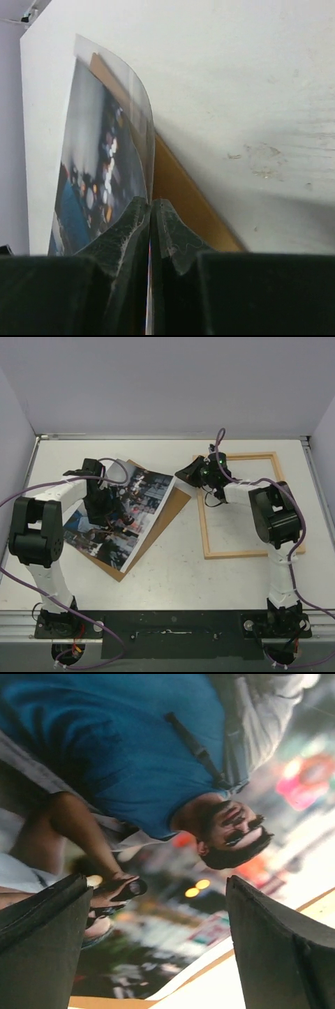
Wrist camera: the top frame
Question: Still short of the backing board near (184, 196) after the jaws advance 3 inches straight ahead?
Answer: nope

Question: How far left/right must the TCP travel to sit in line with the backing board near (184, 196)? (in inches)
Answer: My estimate is 0.9 inches to the right.

